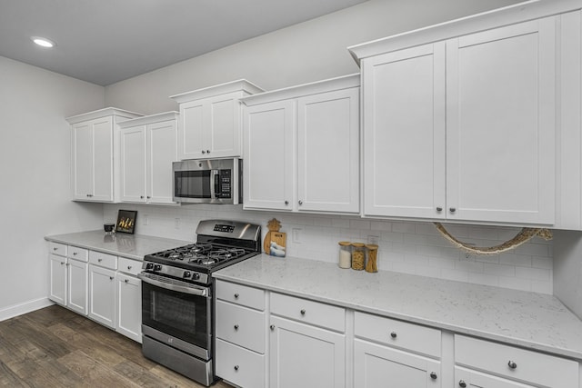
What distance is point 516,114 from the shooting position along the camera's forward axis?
138 cm

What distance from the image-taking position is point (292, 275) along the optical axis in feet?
6.54

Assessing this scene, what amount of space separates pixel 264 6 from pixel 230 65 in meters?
0.78

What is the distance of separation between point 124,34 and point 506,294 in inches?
146

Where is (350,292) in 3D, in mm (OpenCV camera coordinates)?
(364, 601, 1693)

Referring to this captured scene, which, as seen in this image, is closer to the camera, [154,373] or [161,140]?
[154,373]

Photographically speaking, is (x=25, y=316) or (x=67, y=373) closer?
(x=67, y=373)

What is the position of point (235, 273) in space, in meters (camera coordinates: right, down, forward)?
(-0.41, 0.59, 2.03)

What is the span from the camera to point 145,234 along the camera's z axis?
3566mm

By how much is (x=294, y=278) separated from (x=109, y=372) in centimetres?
177

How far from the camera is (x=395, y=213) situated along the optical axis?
5.56ft

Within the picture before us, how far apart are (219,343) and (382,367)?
1.18 m

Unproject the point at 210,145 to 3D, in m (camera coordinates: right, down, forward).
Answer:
(-0.72, -0.43, 2.48)

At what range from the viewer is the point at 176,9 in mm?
2260

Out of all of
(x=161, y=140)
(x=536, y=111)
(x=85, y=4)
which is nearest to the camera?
(x=536, y=111)

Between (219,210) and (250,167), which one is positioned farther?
(219,210)

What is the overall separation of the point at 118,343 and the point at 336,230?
2.37 metres

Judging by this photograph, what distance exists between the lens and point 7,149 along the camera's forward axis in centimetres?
314

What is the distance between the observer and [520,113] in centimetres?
138

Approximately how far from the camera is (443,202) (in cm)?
156

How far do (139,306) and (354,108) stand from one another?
249 cm

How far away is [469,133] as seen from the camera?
1479 millimetres

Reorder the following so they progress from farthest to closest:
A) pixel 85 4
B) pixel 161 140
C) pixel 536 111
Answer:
pixel 161 140 → pixel 85 4 → pixel 536 111
